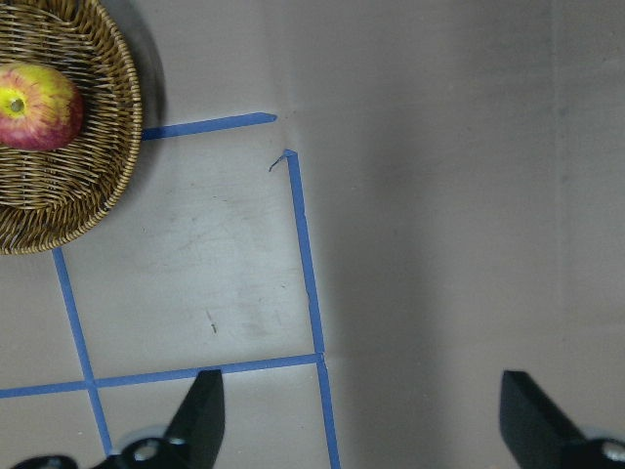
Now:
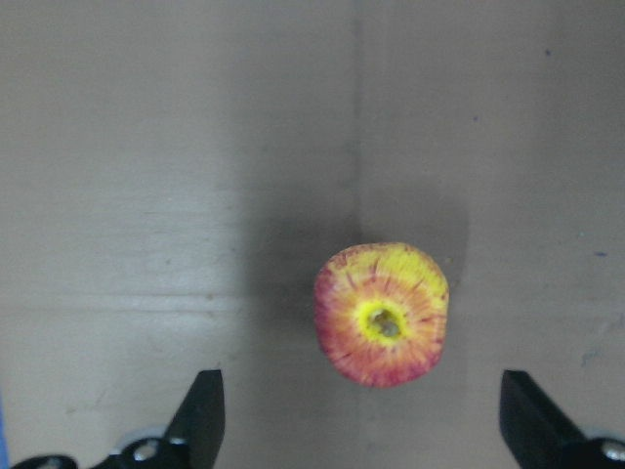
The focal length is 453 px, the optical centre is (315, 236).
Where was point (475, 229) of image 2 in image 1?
out of view
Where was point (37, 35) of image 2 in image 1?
out of view
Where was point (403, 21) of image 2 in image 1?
out of view
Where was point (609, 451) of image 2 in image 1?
on the gripper
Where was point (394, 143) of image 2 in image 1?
out of view
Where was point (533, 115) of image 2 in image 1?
out of view
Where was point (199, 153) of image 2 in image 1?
out of view
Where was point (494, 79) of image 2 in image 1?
out of view
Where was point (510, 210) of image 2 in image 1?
out of view
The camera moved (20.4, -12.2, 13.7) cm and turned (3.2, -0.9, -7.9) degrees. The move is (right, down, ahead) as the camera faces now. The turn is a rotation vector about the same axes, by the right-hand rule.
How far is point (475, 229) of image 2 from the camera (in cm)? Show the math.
Same point in image 1: out of view, so can't triangulate
Estimated depth ≈ 25.1 cm
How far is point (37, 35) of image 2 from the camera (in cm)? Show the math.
Same point in image 1: out of view, so can't triangulate
Estimated depth ≈ 24.6 cm
